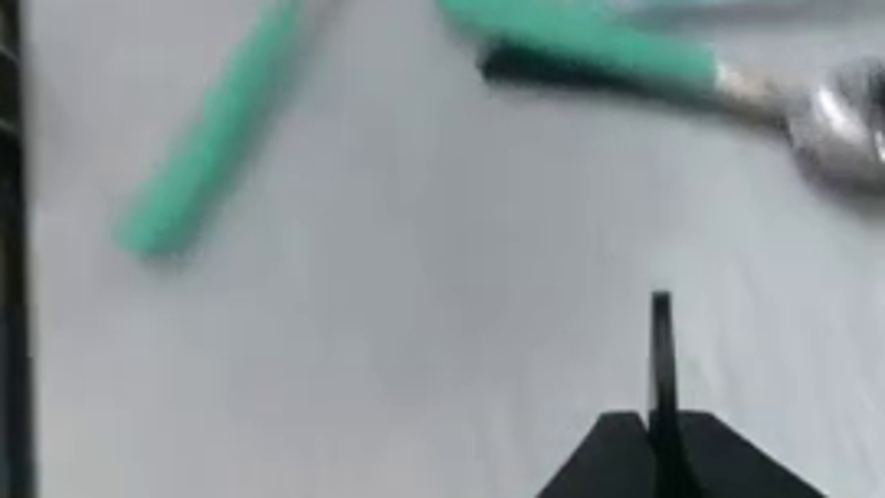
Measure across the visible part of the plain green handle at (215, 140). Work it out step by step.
Physical size: about 11.3 cm
Opposite edges: (140, 254), (308, 3)
Apparent size = sqrt((308 - 140)^2 + (254 - 3)^2) = 302 px
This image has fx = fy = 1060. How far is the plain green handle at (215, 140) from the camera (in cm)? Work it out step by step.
Distance from the camera = focal length * physical size / apparent size = 1060 * 11.3 / 302 = 39.7 cm
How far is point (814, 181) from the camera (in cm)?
31.2
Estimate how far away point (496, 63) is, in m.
0.37
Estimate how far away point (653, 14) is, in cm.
35.8
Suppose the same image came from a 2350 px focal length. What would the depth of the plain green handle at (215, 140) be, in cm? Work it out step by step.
Distance from the camera = focal length * physical size / apparent size = 2350 * 11.3 / 302 = 87.9 cm
